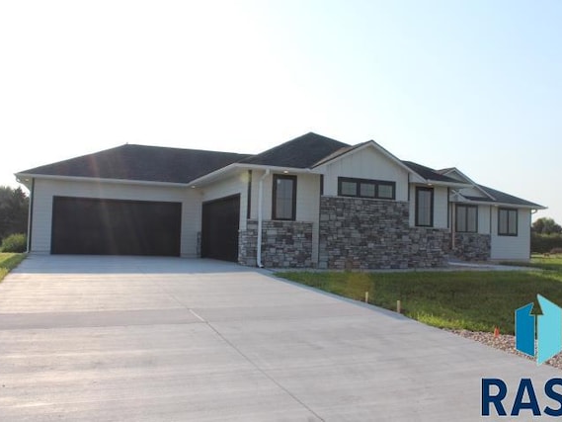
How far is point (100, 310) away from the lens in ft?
27.5

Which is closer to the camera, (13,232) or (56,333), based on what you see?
(56,333)

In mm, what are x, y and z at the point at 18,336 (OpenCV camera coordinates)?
(-3240, 1547, 6545)

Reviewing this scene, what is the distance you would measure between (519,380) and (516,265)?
18.6 metres

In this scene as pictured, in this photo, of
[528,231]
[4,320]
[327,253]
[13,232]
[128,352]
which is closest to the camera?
[128,352]

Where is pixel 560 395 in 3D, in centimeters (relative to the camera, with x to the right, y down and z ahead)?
(264, 174, 492)

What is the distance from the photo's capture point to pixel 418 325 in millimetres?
7921

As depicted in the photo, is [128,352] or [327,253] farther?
[327,253]

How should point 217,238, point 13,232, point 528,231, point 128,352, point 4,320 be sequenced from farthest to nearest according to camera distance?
point 13,232 > point 528,231 > point 217,238 > point 4,320 > point 128,352

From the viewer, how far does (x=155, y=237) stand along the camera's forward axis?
75.3 feet

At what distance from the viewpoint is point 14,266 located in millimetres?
14959

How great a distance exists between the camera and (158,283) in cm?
1207

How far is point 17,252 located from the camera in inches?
921

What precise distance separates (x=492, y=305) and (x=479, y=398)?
621 cm

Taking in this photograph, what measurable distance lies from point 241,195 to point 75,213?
8.26 meters

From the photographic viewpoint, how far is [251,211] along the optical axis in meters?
17.0

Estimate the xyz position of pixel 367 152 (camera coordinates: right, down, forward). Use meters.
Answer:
(3.01, -2.02, 18.16)

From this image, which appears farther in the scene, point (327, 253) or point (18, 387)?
point (327, 253)

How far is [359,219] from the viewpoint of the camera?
18.0m

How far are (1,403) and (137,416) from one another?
1176 mm

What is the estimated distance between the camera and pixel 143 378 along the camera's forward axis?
5.06 m

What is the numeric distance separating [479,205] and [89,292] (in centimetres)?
2086

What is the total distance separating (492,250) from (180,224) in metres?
15.6
